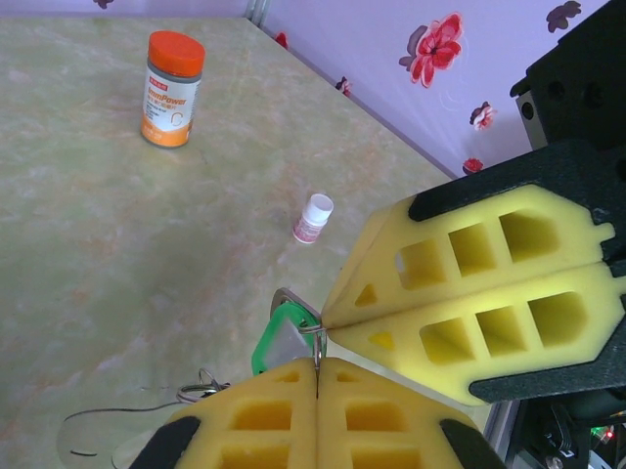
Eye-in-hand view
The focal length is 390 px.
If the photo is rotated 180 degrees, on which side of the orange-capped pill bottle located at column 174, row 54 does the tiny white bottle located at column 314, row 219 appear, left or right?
left
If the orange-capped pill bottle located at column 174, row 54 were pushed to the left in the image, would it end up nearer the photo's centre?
no
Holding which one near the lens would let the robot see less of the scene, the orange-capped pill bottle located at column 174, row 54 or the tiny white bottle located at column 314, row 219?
the orange-capped pill bottle
